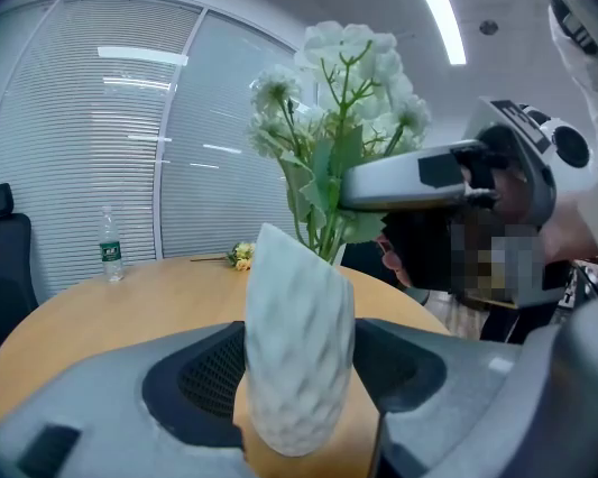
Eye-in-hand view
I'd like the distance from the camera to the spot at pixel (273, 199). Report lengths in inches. Roughly 44.8 inches.
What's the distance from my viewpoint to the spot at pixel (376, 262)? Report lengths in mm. I'd estimate 872 millimetres.
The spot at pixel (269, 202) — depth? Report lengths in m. Somewhere near 1.122 metres.
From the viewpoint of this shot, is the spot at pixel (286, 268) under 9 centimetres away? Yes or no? yes
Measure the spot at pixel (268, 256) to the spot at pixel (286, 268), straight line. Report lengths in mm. Roughly 10 millimetres.
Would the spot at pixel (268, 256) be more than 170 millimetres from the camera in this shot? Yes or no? no
